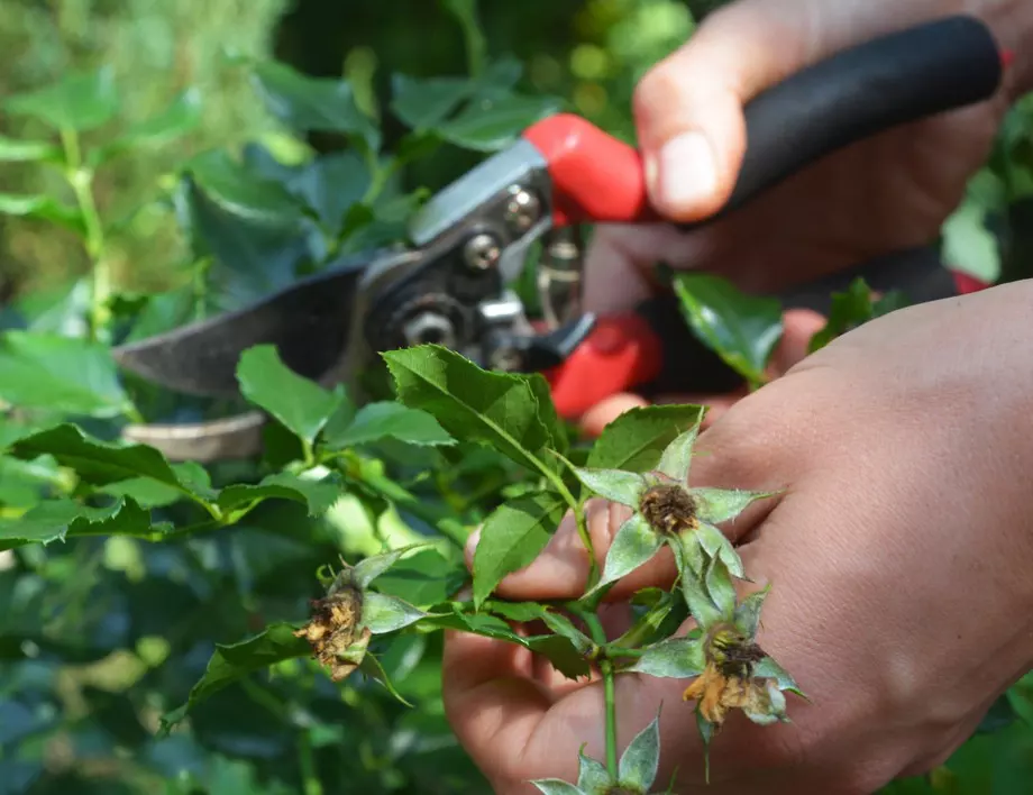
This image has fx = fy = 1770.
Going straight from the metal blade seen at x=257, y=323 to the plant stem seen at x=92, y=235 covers 0.04 m.
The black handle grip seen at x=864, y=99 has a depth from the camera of 0.39 m.
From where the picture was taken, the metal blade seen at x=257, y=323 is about 0.37 m away.
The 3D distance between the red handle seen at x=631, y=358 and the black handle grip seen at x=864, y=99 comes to 0.08 m.
